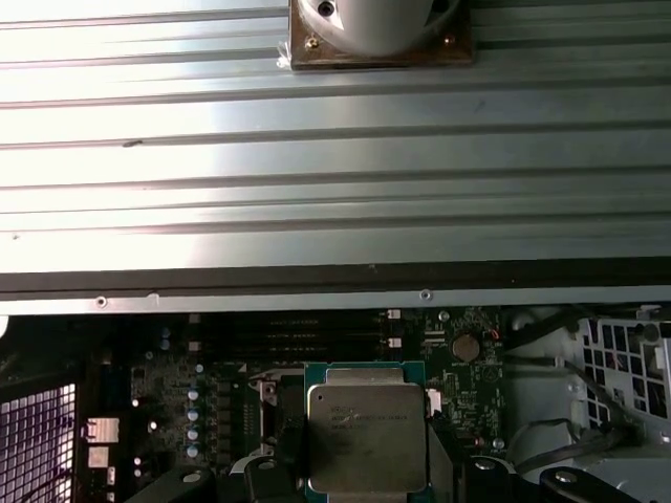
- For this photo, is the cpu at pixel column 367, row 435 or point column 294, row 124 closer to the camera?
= cpu at pixel column 367, row 435
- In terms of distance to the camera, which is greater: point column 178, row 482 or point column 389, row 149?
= point column 389, row 149
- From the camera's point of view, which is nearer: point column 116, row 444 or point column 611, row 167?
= point column 116, row 444
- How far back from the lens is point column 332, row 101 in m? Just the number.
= 0.368
